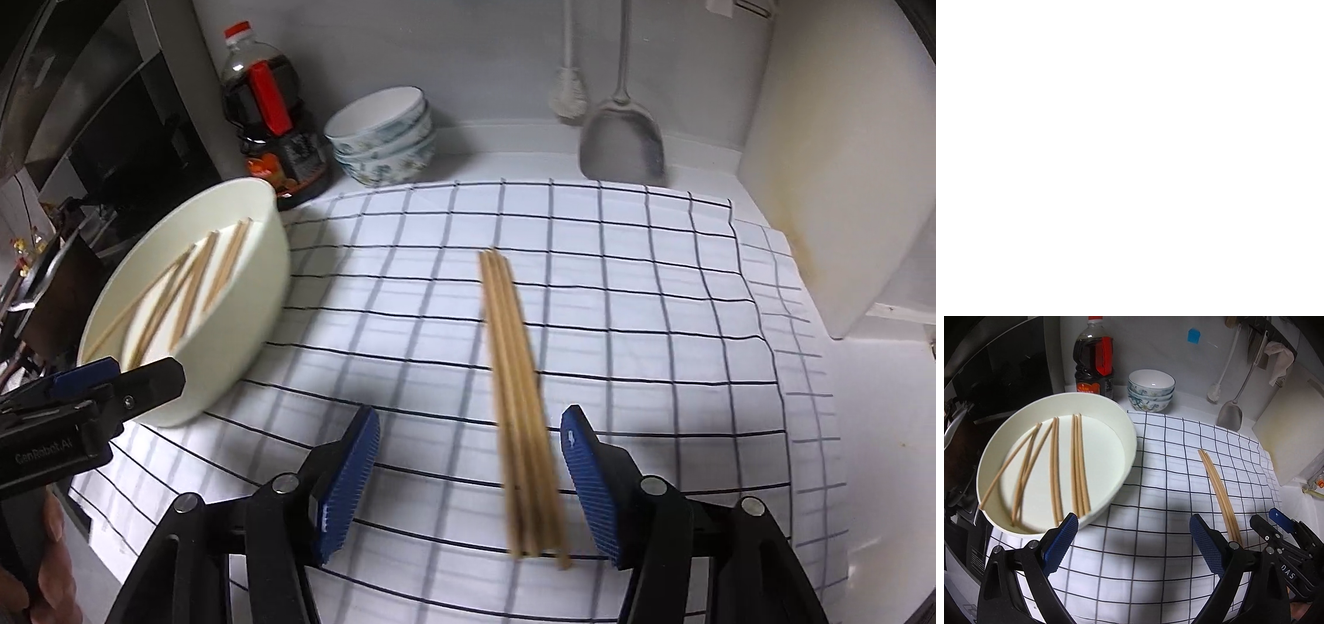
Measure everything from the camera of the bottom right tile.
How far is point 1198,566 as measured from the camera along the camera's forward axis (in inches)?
7.35

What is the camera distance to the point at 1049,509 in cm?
18.8

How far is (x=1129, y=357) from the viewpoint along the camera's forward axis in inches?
11.91

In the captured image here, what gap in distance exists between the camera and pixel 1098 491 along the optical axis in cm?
21.4

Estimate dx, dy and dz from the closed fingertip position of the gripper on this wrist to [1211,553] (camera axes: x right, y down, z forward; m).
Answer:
(0.047, 0.013, -0.062)

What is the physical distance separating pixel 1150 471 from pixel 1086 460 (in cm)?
11.6

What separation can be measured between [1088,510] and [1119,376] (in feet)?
1.228

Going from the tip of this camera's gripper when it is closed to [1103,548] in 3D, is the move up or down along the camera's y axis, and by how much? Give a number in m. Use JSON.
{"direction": "down", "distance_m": 0.073}

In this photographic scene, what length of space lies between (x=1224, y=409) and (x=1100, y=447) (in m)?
0.359

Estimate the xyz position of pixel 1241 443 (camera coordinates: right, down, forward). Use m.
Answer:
(0.320, -0.094, 0.340)

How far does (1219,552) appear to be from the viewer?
62 mm

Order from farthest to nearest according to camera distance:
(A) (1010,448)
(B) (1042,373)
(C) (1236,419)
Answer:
1. (C) (1236,419)
2. (B) (1042,373)
3. (A) (1010,448)

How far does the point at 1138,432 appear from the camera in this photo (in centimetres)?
31.5

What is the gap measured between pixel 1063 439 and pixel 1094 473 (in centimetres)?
10.9

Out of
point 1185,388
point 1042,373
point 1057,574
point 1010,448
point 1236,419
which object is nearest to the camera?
point 1057,574

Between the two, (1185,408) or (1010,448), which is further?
(1185,408)

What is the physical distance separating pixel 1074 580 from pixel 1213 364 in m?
0.580

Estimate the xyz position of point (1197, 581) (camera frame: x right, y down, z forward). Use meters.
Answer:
(0.103, 0.173, 0.172)

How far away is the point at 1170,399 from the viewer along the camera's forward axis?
315mm

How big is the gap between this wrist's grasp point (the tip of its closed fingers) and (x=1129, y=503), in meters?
0.104

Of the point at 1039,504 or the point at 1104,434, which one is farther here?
the point at 1104,434

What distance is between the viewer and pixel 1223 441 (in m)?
0.336

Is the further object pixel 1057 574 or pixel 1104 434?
pixel 1104 434

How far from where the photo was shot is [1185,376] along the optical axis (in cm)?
34.0

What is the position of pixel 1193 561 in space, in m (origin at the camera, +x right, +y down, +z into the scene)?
(0.097, 0.140, 0.192)

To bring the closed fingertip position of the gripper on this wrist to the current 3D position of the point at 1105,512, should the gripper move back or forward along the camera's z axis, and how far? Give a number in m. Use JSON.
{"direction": "forward", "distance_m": 0.091}

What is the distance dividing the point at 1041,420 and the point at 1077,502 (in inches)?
8.90
